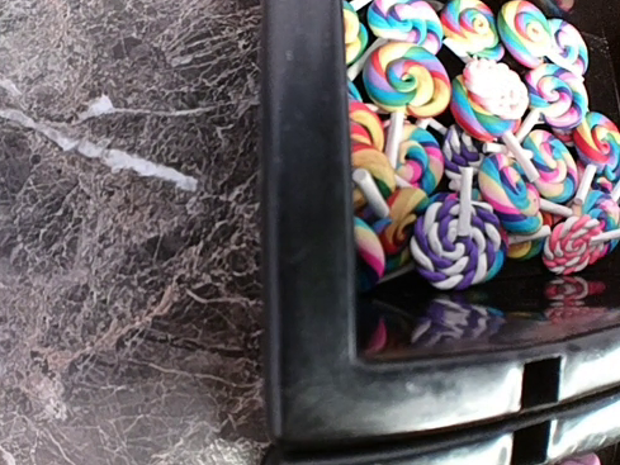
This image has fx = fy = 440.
What's the distance to the tray seen at [302, 174] from the camera position?
a: 0.046 m b: 0.023 m
a
depth from camera for the point at [24, 143]
a: 0.508 m b: 0.246 m c: 0.119 m
c
Say the depth of the point at [441, 246].
a: 0.072 m b: 0.166 m c: 0.110 m d: 0.048 m
c
please estimate depth for the worktop seen at [61, 238]
a: 0.554 m b: 0.124 m c: 0.059 m d: 0.263 m
b
What depth would a depth sensor at the camera report for the point at [576, 74]?
a: 0.061 m b: 0.133 m
b
Distance of the point at [469, 109] from the lens?
a: 0.175 m b: 0.120 m c: 0.256 m
b
For this image, determine the depth of the point at [498, 67].
a: 0.124 m b: 0.073 m c: 0.210 m
a
